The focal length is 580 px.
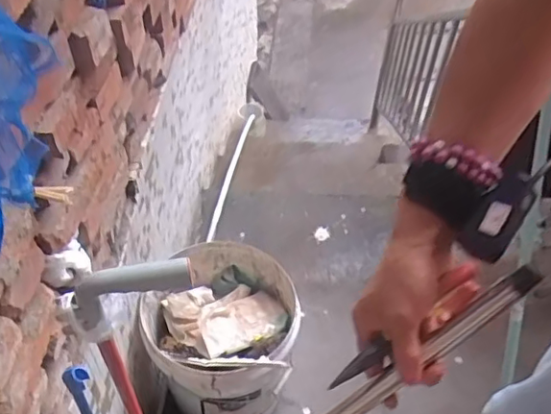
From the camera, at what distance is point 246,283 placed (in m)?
1.33

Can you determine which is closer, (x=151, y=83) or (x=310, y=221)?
(x=151, y=83)

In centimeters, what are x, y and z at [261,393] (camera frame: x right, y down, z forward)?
(-3.0, 39.9, 122.1)

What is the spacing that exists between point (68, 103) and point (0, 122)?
0.46m

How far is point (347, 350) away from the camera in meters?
1.45

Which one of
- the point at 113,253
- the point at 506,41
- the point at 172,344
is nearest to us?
the point at 506,41

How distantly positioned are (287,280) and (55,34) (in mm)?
662

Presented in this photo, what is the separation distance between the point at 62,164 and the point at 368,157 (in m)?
1.73

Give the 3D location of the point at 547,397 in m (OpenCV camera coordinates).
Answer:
(0.289, 0.207, 0.659)

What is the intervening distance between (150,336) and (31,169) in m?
0.89

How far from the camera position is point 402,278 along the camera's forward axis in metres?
0.49

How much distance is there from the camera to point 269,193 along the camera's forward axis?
1941 mm

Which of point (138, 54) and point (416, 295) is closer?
point (416, 295)

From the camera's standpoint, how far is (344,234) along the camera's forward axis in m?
1.75

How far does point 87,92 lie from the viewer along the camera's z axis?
0.86m

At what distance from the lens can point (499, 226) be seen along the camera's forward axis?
474 millimetres

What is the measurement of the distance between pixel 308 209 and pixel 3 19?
1.58 m

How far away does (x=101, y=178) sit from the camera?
3.038 feet

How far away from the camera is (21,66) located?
1.118 feet

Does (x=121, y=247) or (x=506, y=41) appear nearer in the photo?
(x=506, y=41)

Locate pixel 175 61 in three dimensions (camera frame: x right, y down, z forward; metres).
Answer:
(-0.245, -0.347, 1.413)

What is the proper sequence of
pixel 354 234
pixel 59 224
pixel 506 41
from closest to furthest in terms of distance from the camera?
1. pixel 506 41
2. pixel 59 224
3. pixel 354 234

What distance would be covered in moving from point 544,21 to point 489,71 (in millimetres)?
50
